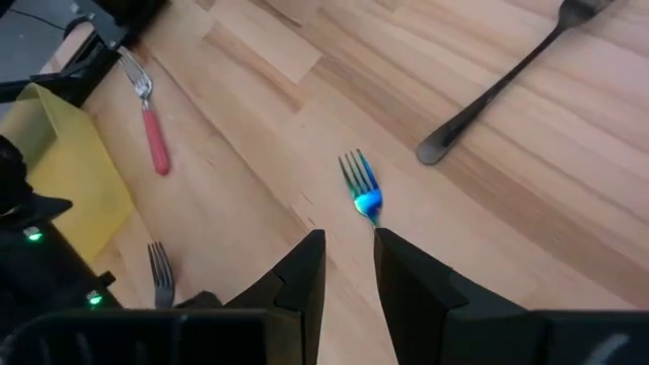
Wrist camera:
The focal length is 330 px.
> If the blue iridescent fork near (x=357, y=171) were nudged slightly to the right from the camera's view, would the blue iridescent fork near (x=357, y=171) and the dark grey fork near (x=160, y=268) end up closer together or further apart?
further apart
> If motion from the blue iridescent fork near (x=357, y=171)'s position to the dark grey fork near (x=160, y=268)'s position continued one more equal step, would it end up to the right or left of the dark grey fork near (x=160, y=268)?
left
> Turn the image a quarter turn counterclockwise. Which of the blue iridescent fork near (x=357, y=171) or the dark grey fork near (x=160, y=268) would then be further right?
the dark grey fork
